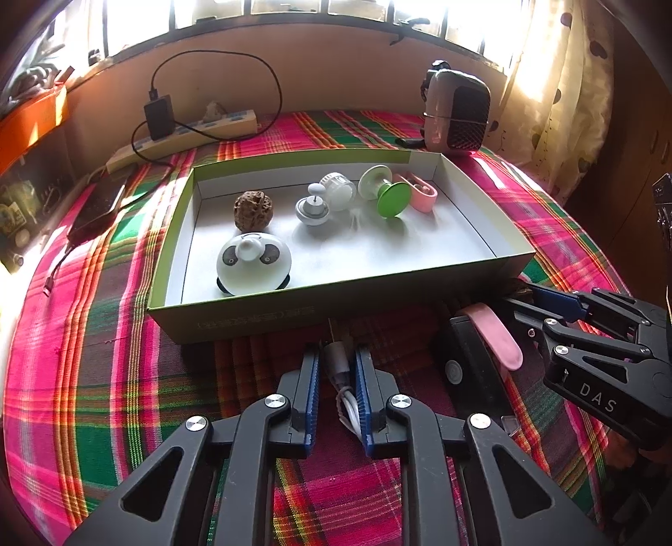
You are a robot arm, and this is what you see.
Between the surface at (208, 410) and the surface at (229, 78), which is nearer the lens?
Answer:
the surface at (208, 410)
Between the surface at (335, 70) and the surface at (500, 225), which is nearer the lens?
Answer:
the surface at (500, 225)
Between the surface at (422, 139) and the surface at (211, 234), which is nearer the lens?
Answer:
the surface at (211, 234)
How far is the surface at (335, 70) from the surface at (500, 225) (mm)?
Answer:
438mm
